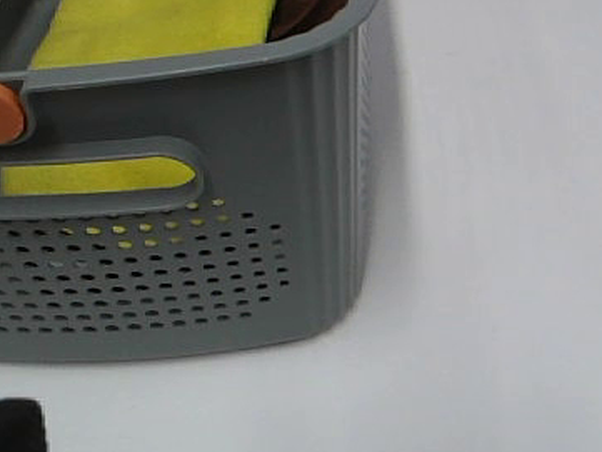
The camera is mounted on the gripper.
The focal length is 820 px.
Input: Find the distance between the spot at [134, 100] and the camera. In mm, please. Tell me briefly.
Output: From where the picture was taken, the spot at [134, 100] is about 271 mm away.
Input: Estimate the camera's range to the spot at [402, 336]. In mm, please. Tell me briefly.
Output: Seen from the camera, the spot at [402, 336] lies at a depth of 410 mm.
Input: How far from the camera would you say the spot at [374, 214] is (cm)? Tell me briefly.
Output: The camera is separated from the spot at [374, 214] by 46.5 cm.
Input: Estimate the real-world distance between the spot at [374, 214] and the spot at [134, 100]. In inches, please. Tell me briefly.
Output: Going straight from the spot at [374, 214] to the spot at [134, 100] covers 8.6 in.
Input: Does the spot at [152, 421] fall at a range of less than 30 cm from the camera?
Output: no
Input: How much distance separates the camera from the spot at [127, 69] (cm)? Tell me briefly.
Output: From where the picture was taken, the spot at [127, 69] is about 26.1 cm away.
